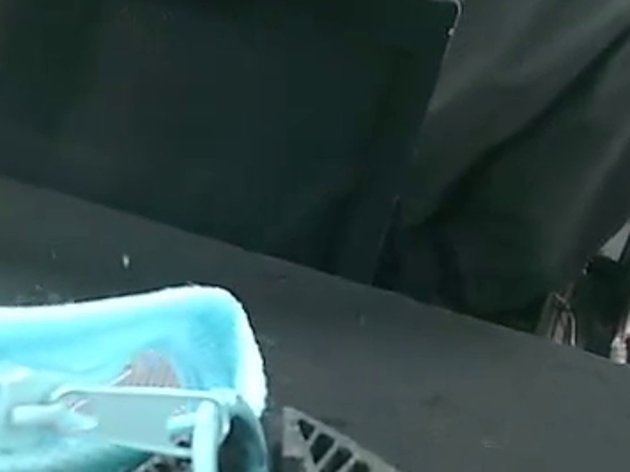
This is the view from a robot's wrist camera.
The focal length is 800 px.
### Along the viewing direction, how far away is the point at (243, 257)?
0.45 m

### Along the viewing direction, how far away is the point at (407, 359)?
0.39 m

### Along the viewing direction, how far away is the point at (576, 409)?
0.37 m

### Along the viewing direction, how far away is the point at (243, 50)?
0.45 m

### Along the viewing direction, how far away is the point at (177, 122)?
0.49 m

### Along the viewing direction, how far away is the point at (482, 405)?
0.36 m

